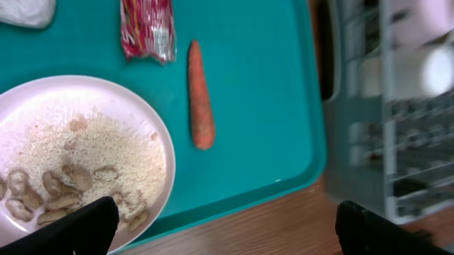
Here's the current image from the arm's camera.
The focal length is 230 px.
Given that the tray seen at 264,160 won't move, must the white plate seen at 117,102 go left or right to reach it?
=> right
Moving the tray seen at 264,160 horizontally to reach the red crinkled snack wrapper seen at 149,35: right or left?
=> left
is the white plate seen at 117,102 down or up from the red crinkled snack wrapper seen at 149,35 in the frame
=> down
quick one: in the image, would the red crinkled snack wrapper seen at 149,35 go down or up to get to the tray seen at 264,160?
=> down
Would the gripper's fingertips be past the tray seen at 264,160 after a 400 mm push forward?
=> yes
